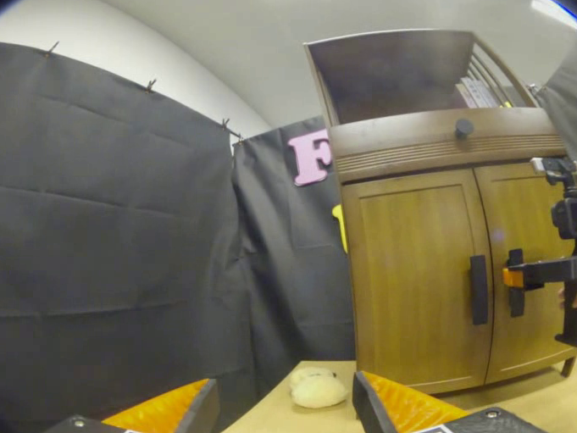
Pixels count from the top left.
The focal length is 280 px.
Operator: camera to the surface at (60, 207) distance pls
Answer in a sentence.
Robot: Along the camera's viewing axis, the surface at (60, 207) is 0.689 m out.
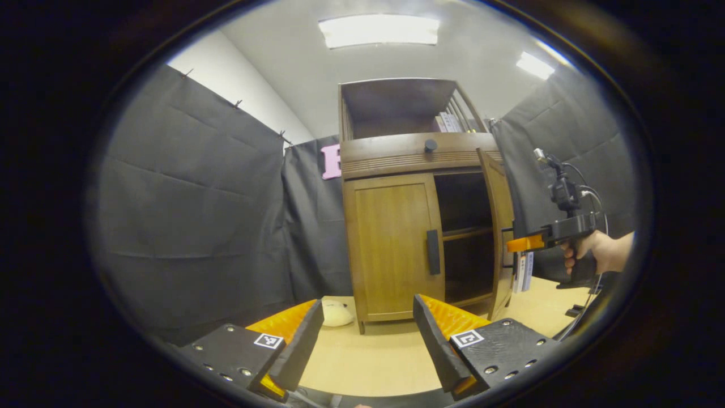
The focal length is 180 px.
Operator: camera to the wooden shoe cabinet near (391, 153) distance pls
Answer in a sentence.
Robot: Along the camera's viewing axis, the wooden shoe cabinet near (391, 153) is 0.475 m out.
